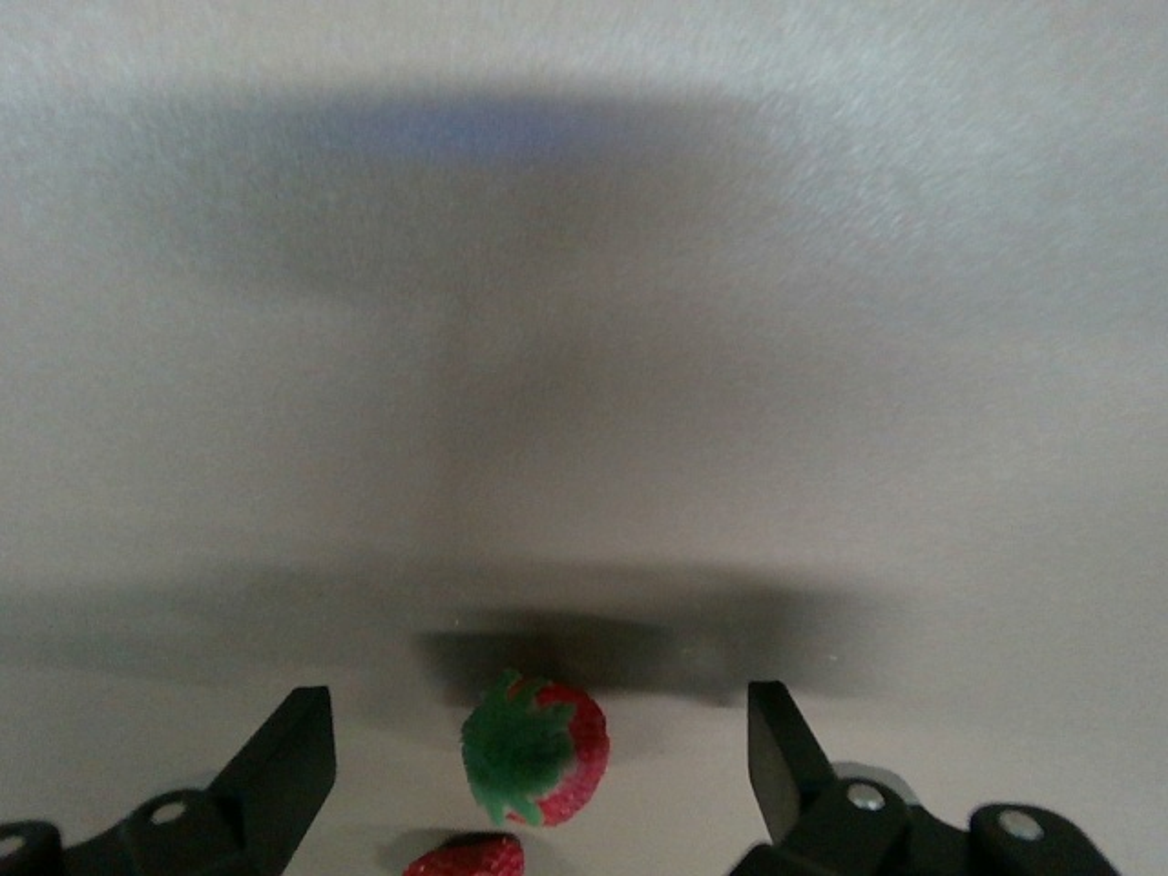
Question: Can the hand, opened 0.016 m, get around the strawberry located at 533,738?
1: Yes 2: No
Answer: 2

Question: What is the depth value of the strawberry located at 533,738?
1: 0.10 m 2: 0.14 m
Answer: 2

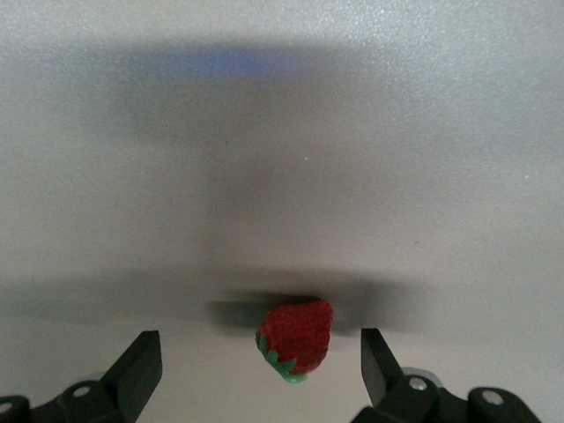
Question: What is the depth value of the strawberry?
1: 0.07 m 2: 0.14 m
Answer: 2

